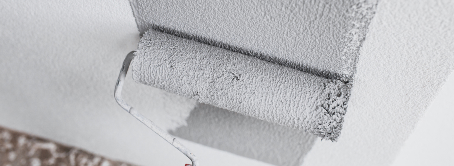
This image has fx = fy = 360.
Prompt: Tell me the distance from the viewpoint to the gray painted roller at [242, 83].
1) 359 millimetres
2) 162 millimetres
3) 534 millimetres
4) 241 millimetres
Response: 1)

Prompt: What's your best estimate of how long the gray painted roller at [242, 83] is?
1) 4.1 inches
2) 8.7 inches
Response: 2)

